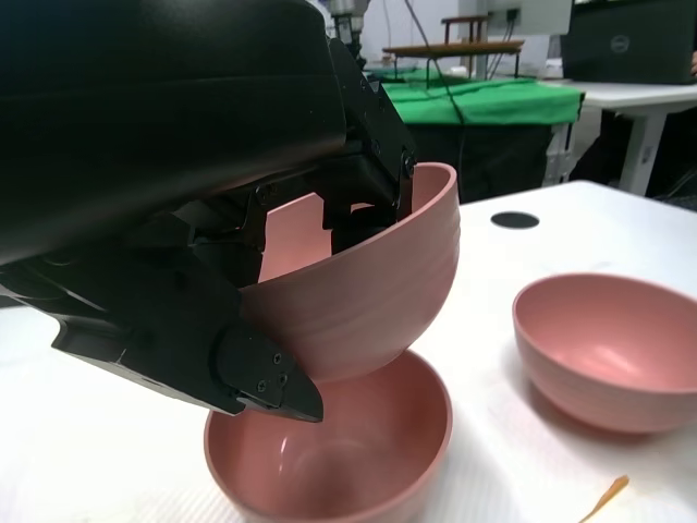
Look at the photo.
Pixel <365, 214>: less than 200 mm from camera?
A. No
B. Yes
B. Yes

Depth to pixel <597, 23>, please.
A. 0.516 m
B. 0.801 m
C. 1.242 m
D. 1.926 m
C. 1.242 m

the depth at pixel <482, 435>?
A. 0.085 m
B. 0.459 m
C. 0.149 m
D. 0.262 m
D. 0.262 m

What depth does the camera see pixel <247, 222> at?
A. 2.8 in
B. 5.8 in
B. 5.8 in

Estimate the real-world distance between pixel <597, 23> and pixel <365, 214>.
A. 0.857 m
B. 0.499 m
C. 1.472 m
C. 1.472 m

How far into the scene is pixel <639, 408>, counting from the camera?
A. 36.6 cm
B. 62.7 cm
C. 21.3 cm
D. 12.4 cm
C. 21.3 cm

